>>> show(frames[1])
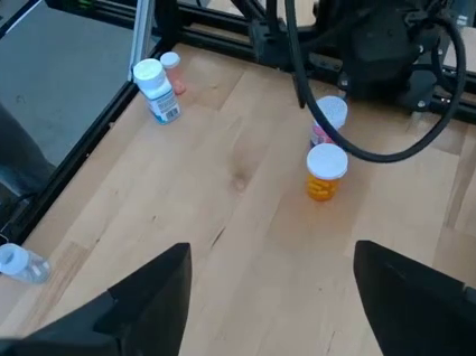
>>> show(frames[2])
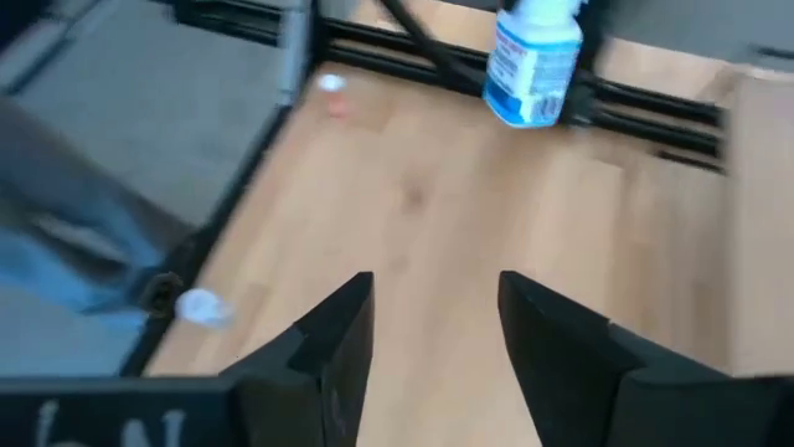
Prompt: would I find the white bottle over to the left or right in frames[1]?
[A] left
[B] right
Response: [A]

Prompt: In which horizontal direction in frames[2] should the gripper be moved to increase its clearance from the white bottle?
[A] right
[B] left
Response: [B]

